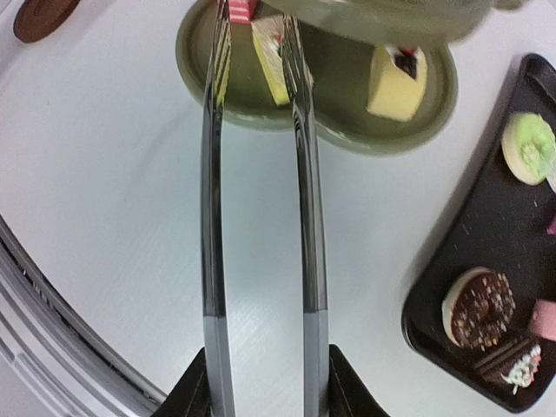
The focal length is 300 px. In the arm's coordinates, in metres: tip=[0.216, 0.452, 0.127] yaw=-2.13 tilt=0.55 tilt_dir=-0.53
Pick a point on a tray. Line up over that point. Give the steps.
Tray: pixel (469, 230)
Going straight down, the gripper lands at: (273, 292)
Offset right in the image ≈ 0.172 m
Offset up in the image ≈ 0.043 m
Image right, in the arm's axes = (cos(yaw), sin(yaw)) = (cos(-2.13), sin(-2.13)) = (-0.531, -0.848)
Image up, in the arm's axes = (-sin(yaw), cos(yaw)) = (0.848, -0.531)
Move = offset right * image right + offset up * image up = 0.172 * (-0.531, -0.848) + 0.043 * (0.848, -0.531) = (-0.055, -0.169) m
Goal = tip + move = (0.216, 0.452) + (-0.055, -0.169) = (0.161, 0.283) m
Length of the move = sqrt((-0.055)^2 + (-0.169)^2) = 0.178 m
Already lined up (within 0.02 m)? 0.178 >= 0.02, so no
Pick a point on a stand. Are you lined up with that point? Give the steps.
Stand: pixel (343, 109)
Going straight down, the gripper lands at: (273, 292)
Offset right in the image ≈ 0.058 m
Offset up in the image ≈ 0.141 m
Image right, in the arm's axes = (cos(yaw), sin(yaw)) = (cos(-2.13), sin(-2.13)) = (-0.531, -0.848)
Image up, in the arm's axes = (-sin(yaw), cos(yaw)) = (0.848, -0.531)
Move = offset right * image right + offset up * image up = 0.058 * (-0.531, -0.848) + 0.141 * (0.848, -0.531) = (0.089, -0.124) m
Goal = tip + move = (0.216, 0.452) + (0.089, -0.124) = (0.305, 0.328) m
Length of the move = sqrt(0.089^2 + (-0.124)^2) = 0.153 m
Lined up (within 0.02 m)? 0.153 >= 0.02, so no
